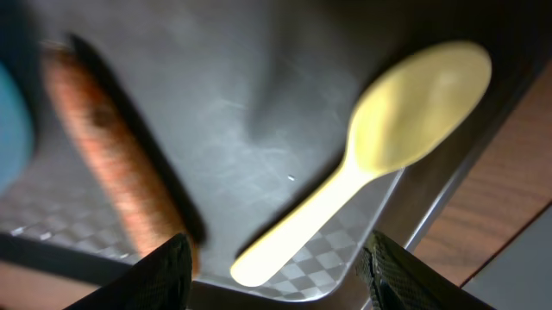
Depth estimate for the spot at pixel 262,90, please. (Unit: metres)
0.113m
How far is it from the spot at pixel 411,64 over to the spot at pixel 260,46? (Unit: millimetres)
54mm
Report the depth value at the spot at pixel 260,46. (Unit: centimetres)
10.4cm
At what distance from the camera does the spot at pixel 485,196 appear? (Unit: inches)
4.9in
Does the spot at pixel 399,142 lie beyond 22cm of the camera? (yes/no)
No
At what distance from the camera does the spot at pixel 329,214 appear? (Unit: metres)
0.139m
